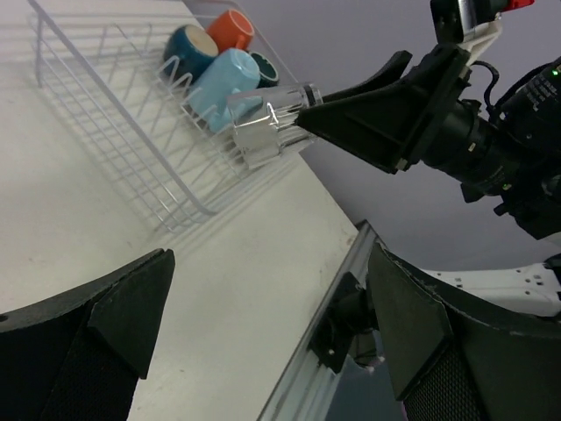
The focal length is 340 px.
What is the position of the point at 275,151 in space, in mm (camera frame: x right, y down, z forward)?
(-8, -48, 267)

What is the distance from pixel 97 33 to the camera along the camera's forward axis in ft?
1.724

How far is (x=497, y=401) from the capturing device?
0.211ft

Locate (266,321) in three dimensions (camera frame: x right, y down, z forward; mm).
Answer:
(-30, 159, 504)

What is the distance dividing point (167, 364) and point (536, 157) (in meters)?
0.423

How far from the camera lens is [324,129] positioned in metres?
0.254

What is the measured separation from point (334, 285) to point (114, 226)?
1.315ft

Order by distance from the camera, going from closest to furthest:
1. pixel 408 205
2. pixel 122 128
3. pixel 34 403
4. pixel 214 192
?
pixel 34 403 < pixel 122 128 < pixel 214 192 < pixel 408 205

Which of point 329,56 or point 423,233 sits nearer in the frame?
point 329,56

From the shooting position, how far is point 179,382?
14.97 inches

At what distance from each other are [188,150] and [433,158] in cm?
38.5

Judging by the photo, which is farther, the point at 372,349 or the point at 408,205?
the point at 408,205

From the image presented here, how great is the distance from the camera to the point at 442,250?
0.804 metres

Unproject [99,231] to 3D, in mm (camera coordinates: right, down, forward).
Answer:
(-217, 21, 395)

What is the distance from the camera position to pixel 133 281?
112mm

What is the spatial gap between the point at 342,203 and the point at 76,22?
63.0 centimetres

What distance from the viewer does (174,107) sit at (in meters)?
0.568

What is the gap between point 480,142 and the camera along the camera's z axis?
283 mm

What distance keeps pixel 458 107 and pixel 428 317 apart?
0.241 metres

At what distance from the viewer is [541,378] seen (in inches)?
2.12

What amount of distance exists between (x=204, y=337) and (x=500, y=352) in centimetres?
41.0

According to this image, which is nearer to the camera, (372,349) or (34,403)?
(34,403)

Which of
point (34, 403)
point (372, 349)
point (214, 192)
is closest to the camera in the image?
point (34, 403)
